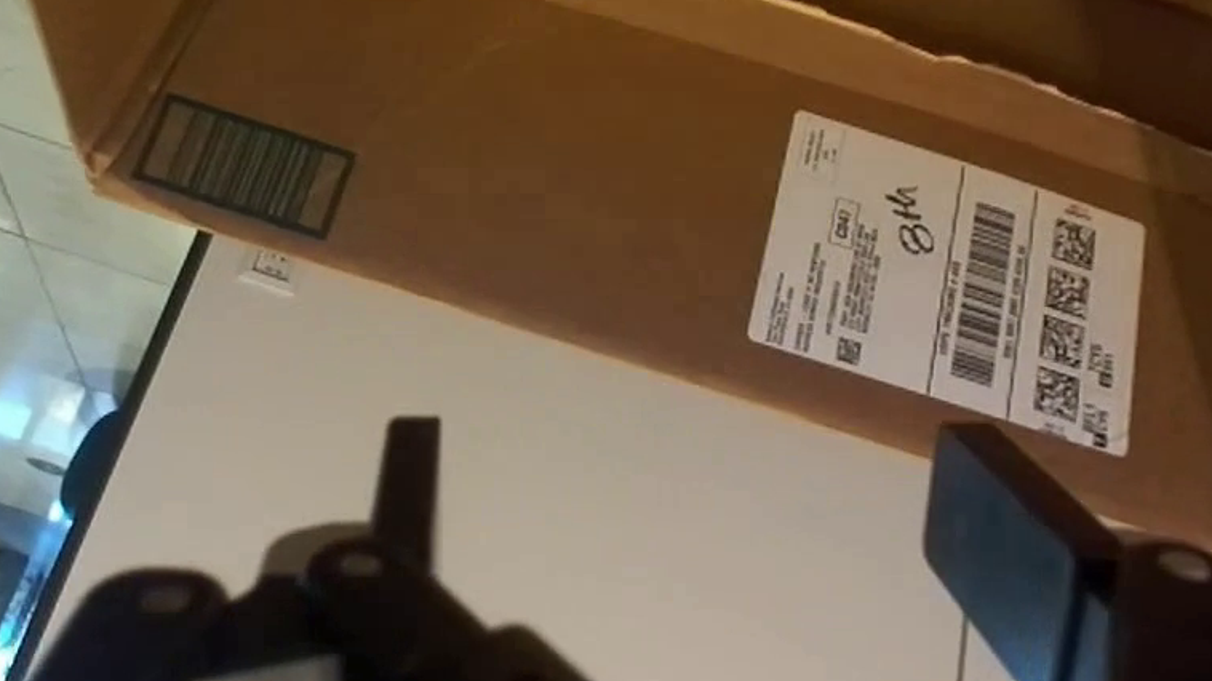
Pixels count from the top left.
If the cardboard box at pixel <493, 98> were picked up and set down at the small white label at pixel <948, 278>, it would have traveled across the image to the right.
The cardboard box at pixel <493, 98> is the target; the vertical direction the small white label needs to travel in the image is up.
